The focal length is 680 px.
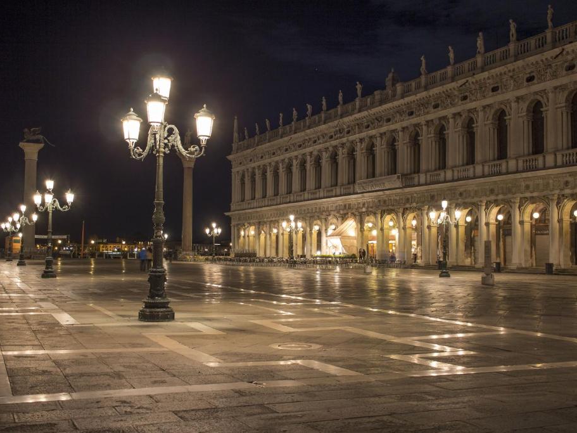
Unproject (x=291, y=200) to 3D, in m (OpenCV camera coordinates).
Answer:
(0.26, -1.69, 69.50)

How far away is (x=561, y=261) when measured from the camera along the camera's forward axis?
126ft

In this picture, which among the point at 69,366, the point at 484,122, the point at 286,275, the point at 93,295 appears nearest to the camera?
the point at 69,366

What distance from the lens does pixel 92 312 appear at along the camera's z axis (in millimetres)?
14779

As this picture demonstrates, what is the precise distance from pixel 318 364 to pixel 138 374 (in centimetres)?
231

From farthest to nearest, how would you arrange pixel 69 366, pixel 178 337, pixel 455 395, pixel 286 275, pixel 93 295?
pixel 286 275 > pixel 93 295 > pixel 178 337 > pixel 69 366 > pixel 455 395

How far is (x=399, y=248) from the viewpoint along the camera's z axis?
5201cm

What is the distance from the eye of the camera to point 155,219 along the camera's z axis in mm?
14236

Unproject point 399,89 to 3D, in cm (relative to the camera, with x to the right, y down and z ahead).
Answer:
(866, -984, 5279)

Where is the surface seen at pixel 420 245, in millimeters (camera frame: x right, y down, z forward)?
(9730, 2095, 49985)

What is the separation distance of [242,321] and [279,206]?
57.1 metres

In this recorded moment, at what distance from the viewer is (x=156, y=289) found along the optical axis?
537 inches

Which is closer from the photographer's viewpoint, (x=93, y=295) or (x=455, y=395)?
(x=455, y=395)

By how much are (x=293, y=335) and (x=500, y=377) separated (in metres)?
4.27

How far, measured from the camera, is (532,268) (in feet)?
132

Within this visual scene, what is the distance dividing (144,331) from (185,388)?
4.84 m

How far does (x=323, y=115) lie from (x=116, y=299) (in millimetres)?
47264

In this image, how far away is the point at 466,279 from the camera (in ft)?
105

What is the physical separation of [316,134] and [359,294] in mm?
44693

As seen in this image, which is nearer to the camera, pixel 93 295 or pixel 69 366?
pixel 69 366

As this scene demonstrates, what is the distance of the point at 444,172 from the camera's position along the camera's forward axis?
48.2 metres

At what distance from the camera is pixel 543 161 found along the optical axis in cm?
3981
